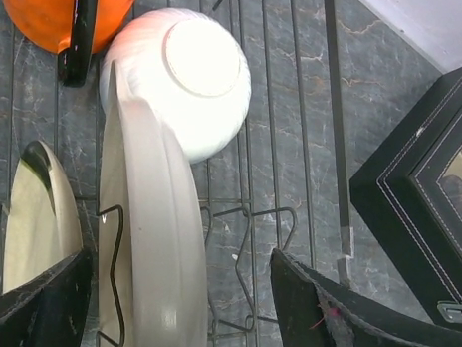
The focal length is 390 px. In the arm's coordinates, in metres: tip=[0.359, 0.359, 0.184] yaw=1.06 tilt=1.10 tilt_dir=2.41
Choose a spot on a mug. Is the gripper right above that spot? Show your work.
Mug: at (69, 9)
Spot straight below the gripper: (180, 259)
Offset right in the picture ≈ -0.040 m
Offset up in the picture ≈ 0.149 m
Picture right, in the arm's axes = (cos(yaw), sin(yaw)) = (cos(1.06), sin(1.06)) = (0.489, 0.872)
Picture up, in the arm's axes = (-sin(yaw), cos(yaw)) = (-0.872, 0.489)
Move = offset right * picture right + offset up * picture up = -0.040 * (0.489, 0.872) + 0.149 * (-0.872, 0.489) = (-0.149, 0.038) m
Target = tip + move = (0.359, 0.359) + (-0.149, 0.038) = (0.210, 0.397) m
Distance to move = sqrt((-0.149)^2 + 0.038^2) = 0.154 m
Lined up (within 0.02 m)? 0.154 >= 0.02, so no
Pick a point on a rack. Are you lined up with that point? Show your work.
Rack: at (13, 102)
Spot straight below the gripper: (180, 259)
Offset right in the picture ≈ -0.069 m
Offset up in the picture ≈ 0.124 m
Picture right, in the arm's axes = (cos(yaw), sin(yaw)) = (cos(1.06), sin(1.06)) = (0.489, 0.872)
Picture up, in the arm's axes = (-sin(yaw), cos(yaw)) = (-0.872, 0.489)
Move = offset right * picture right + offset up * picture up = -0.069 * (0.489, 0.872) + 0.124 * (-0.872, 0.489) = (-0.142, 0.000) m
Target = tip + move = (0.359, 0.359) + (-0.142, 0.000) = (0.217, 0.359) m
Distance to move = sqrt((-0.142)^2 + 0.000^2) = 0.142 m
Lined up (within 0.02 m)? 0.142 >= 0.02, so no
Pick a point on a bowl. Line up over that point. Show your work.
Bowl: at (181, 62)
Spot straight below the gripper: (180, 259)
Offset right in the picture ≈ 0.030 m
Offset up in the picture ≈ 0.129 m
Picture right, in the arm's axes = (cos(yaw), sin(yaw)) = (cos(1.06), sin(1.06)) = (0.489, 0.872)
Picture up, in the arm's axes = (-sin(yaw), cos(yaw)) = (-0.872, 0.489)
Move = offset right * picture right + offset up * picture up = 0.030 * (0.489, 0.872) + 0.129 * (-0.872, 0.489) = (-0.098, 0.089) m
Target = tip + move = (0.359, 0.359) + (-0.098, 0.089) = (0.261, 0.448) m
Distance to move = sqrt((-0.098)^2 + 0.089^2) = 0.132 m
Lined up to begin with (within 0.02 m)? 0.132 >= 0.02, so no
